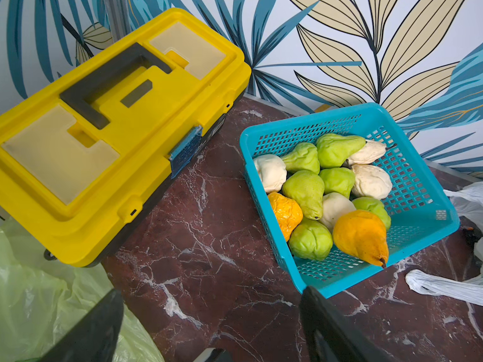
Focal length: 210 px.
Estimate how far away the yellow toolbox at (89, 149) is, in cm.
25.7
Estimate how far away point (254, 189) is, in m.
0.329
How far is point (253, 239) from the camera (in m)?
0.405
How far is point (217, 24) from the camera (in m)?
0.448
